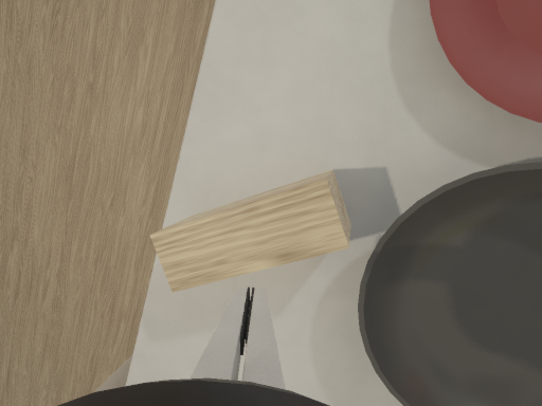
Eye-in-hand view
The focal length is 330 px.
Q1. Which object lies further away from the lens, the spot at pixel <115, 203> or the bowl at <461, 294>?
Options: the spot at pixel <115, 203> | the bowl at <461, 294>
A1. the spot at pixel <115, 203>

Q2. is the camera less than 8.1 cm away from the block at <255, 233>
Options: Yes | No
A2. No

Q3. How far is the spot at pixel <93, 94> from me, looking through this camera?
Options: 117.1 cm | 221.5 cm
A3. 117.1 cm

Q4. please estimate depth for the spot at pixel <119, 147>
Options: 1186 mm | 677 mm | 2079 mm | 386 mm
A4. 1186 mm

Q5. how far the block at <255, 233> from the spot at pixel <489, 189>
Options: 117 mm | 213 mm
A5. 117 mm

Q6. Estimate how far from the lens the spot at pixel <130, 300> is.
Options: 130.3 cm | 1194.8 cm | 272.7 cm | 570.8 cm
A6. 130.3 cm

